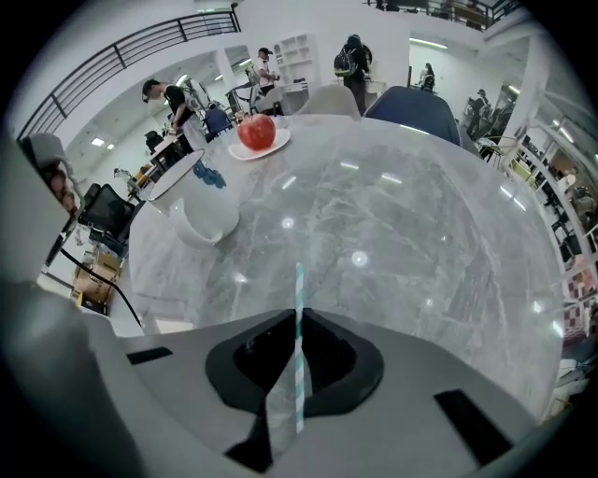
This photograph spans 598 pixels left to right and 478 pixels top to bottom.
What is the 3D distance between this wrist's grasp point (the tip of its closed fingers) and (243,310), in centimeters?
5.2

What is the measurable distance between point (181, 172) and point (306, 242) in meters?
0.17

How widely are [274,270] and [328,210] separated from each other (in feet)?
0.30

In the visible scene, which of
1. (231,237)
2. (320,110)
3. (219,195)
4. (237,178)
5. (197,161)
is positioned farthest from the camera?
(320,110)

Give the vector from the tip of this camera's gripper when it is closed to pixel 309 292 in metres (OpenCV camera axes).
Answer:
(0.016, -0.007, 0.015)

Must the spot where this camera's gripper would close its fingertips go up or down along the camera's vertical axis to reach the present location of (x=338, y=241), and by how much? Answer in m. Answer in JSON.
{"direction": "up", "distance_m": 0.053}

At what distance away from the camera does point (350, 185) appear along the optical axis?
0.18m

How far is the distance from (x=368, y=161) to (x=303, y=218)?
5.92 inches

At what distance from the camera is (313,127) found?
307 millimetres

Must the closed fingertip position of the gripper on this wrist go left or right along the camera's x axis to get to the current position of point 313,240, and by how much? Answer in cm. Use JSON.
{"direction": "right", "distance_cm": 2.2}

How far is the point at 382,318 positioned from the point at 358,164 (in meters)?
0.21

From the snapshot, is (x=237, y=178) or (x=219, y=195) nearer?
(x=219, y=195)

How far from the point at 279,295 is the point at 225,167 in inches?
12.17

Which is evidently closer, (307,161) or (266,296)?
(266,296)

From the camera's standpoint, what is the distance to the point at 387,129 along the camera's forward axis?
257mm

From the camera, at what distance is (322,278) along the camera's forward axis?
4.94 inches

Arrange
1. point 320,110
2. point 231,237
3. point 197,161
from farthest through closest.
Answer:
point 320,110
point 231,237
point 197,161

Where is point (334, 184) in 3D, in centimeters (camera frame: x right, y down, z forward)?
(4.7, -7.7, 18.3)

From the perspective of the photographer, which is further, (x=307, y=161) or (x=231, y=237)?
(x=307, y=161)

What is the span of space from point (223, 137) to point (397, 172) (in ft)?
2.00

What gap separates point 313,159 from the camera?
0.734ft

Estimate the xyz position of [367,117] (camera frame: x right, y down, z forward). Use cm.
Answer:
(28.8, -52.3, 44.8)

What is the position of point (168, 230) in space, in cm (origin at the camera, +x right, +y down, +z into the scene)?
(-25.4, -2.1, 21.7)

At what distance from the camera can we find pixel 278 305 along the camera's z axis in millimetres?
120

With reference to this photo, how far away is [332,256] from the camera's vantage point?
5.28 inches

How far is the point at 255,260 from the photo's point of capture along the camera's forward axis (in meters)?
0.15

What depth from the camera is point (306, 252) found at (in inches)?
5.56
